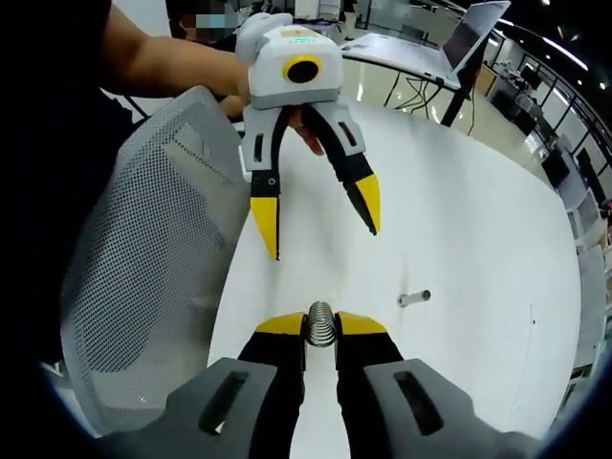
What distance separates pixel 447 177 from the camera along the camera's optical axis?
324 mm

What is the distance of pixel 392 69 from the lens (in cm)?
28.3

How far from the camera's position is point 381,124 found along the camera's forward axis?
38.1cm

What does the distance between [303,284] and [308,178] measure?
159 millimetres

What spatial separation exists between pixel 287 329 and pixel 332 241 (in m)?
0.179

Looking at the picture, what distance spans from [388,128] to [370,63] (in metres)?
0.148

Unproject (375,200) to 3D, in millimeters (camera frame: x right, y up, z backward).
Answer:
(51, 22, -161)

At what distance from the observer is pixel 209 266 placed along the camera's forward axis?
0.258 meters

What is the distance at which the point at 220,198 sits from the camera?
266mm

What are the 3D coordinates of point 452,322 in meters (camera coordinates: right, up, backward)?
(0.193, -0.133, -0.209)

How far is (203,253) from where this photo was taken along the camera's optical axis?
0.246 m

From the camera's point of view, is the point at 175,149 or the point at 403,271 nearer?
the point at 175,149

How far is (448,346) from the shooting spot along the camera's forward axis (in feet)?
0.637

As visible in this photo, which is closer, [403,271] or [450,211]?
[403,271]

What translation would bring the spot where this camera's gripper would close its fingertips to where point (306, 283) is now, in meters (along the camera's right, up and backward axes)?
(-0.013, -0.006, -0.109)

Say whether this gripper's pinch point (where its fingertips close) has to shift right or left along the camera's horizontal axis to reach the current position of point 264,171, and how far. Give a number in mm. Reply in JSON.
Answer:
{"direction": "left", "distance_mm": 41}

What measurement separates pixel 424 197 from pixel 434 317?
0.190 metres

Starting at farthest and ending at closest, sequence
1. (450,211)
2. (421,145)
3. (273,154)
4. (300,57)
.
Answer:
(421,145) → (450,211) → (273,154) → (300,57)

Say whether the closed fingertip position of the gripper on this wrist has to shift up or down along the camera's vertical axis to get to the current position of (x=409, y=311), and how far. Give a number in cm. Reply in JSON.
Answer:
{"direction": "down", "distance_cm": 4.5}

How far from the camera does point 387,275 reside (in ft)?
0.791

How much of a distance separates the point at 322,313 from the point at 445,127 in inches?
21.51

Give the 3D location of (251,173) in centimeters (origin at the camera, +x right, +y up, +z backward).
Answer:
(-4.7, 4.0, -14.5)

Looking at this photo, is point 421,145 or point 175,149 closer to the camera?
point 175,149

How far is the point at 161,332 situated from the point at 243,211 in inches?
8.69

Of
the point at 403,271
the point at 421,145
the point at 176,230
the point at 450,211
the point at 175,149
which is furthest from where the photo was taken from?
the point at 421,145

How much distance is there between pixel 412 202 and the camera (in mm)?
292

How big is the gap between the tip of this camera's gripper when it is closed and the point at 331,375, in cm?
12.4
